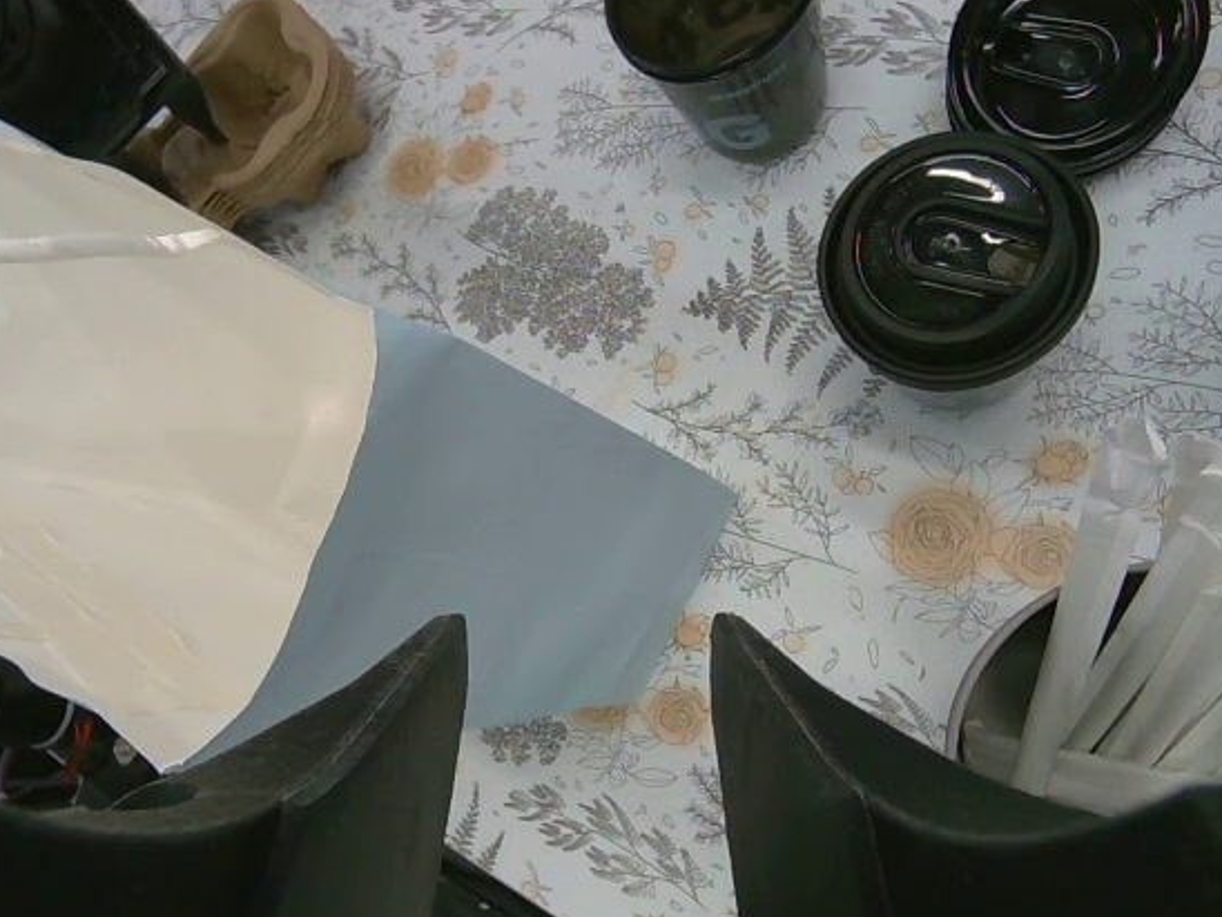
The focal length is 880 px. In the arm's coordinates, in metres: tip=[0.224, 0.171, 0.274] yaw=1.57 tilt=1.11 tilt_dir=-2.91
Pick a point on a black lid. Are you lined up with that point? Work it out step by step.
Black lid: pixel (1071, 65)
Where the gripper would land, going straight down: (840, 668)
Offset right in the picture ≈ 0.109 m
Offset up in the picture ≈ 0.233 m
Picture right, in the arm's axes = (cos(yaw), sin(yaw)) = (cos(1.57), sin(1.57)) = (0.001, 1.000)
Picture up, in the arm's axes = (-sin(yaw), cos(yaw)) = (-1.000, 0.001)
Move = offset right × picture right + offset up × picture up = 0.109 × (0.001, 1.000) + 0.233 × (-1.000, 0.001) = (-0.233, 0.109) m
Target = tip + move = (0.224, 0.171) + (-0.233, 0.109) = (-0.009, 0.280) m
Length of the move = √((-0.233)² + 0.109²) = 0.257 m
Lined up (within 0.02 m)? 0.257 ≥ 0.02, so no
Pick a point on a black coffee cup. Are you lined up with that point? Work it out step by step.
Black coffee cup: pixel (743, 112)
Where the gripper would land, going straight down: (840, 668)
Offset right in the picture ≈ -0.018 m
Offset up in the picture ≈ 0.235 m
Picture right, in the arm's axes = (cos(yaw), sin(yaw)) = (cos(1.57), sin(1.57)) = (0.001, 1.000)
Picture up, in the arm's axes = (-sin(yaw), cos(yaw)) = (-1.000, 0.001)
Move = offset right × picture right + offset up × picture up = -0.018 × (0.001, 1.000) + 0.235 × (-1.000, 0.001) = (-0.235, -0.018) m
Target = tip + move = (0.224, 0.171) + (-0.235, -0.018) = (-0.011, 0.153) m
Length of the move = √((-0.235)² + (-0.018)²) = 0.236 m
Lined up (within 0.02 m)? 0.236 ≥ 0.02, so no
